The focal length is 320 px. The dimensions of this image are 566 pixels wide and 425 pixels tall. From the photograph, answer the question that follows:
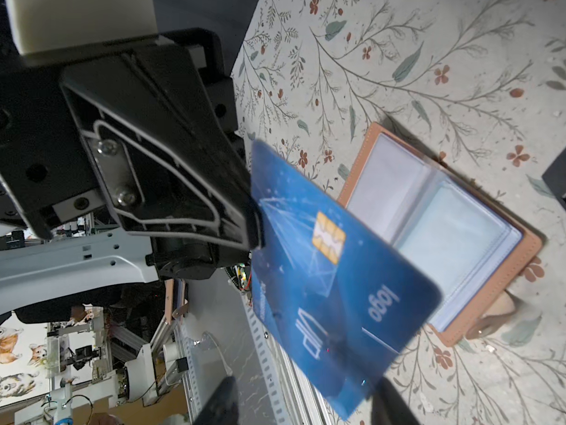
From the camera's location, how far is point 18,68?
0.104 m

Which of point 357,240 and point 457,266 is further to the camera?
point 457,266

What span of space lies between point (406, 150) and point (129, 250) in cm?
32.6

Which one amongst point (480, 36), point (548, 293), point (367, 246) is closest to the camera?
point (367, 246)

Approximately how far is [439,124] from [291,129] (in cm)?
20.6

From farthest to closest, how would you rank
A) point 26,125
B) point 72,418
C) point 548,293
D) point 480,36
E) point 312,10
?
point 72,418 > point 312,10 > point 480,36 > point 548,293 > point 26,125

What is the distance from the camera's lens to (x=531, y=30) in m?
0.191

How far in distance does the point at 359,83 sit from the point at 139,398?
1.080 m

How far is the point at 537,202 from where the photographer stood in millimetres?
190

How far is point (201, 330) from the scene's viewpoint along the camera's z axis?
724mm

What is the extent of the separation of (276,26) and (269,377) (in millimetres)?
467

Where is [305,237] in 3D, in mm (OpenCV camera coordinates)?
(6, 6, 82)

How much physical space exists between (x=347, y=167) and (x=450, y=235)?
0.134 metres

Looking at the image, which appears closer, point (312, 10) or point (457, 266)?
point (457, 266)

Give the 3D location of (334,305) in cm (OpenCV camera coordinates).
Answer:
(1.4, 2.3, 8.3)

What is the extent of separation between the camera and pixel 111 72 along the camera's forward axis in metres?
0.108

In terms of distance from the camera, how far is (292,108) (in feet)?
1.355

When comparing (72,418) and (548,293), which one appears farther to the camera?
(72,418)

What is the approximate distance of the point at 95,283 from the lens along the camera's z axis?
38.0 cm

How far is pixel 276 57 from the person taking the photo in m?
0.439

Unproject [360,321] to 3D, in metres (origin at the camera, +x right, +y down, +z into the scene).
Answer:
(0.020, 0.026, 0.079)

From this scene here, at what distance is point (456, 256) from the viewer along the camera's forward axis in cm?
22.6
